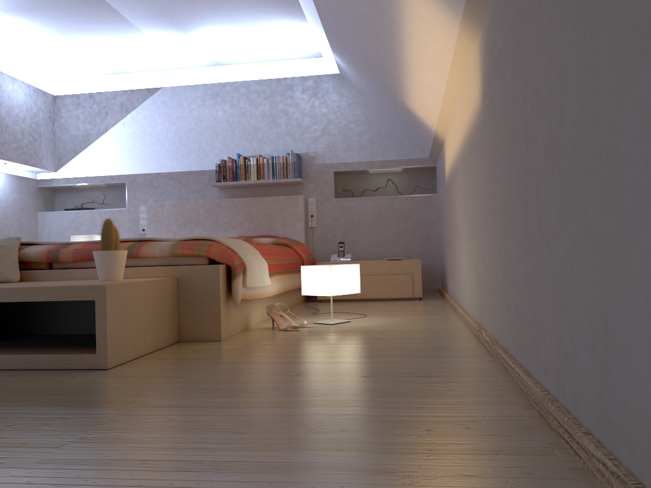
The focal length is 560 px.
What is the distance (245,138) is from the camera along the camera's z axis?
577 centimetres

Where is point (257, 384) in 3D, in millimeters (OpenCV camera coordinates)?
(-207, 428, 1722)

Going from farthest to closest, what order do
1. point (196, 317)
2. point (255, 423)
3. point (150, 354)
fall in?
point (196, 317) → point (150, 354) → point (255, 423)

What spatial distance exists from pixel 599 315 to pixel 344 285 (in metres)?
2.24

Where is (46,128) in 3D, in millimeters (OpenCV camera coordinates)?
(-2931, -1217, 5913)

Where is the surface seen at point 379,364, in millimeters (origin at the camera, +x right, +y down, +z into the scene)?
(187, 420, 1965)

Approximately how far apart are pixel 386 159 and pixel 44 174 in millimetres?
3677

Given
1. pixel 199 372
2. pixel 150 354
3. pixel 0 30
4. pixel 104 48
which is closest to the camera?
pixel 199 372

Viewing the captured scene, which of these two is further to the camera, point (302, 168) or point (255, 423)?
point (302, 168)

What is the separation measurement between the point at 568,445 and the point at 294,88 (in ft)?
16.7

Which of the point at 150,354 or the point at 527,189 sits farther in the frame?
the point at 150,354

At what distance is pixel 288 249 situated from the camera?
14.6 ft

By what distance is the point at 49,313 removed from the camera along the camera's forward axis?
266 cm

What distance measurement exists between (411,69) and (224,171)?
2.65 metres

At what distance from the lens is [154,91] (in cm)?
592

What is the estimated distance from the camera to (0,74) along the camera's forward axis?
208 inches

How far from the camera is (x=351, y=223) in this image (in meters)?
5.60

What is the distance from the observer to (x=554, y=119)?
1.18 meters

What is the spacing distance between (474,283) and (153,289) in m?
1.48

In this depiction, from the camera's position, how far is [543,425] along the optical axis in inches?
48.2

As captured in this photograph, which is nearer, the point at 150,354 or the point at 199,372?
the point at 199,372

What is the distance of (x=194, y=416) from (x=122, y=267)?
1261 mm

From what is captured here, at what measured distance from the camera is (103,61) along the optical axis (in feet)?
18.4
